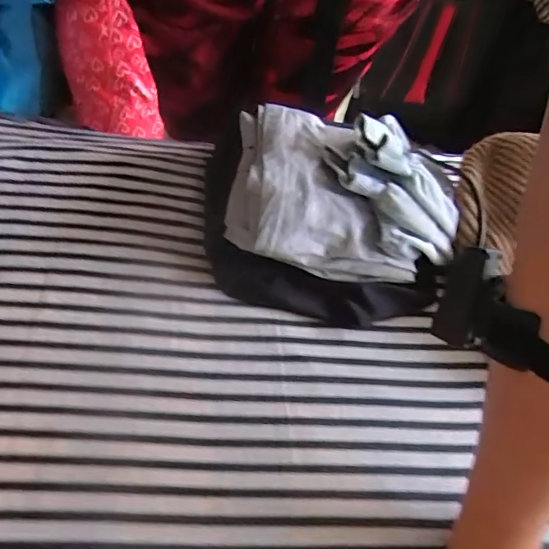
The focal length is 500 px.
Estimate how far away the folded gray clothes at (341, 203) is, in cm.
53.1
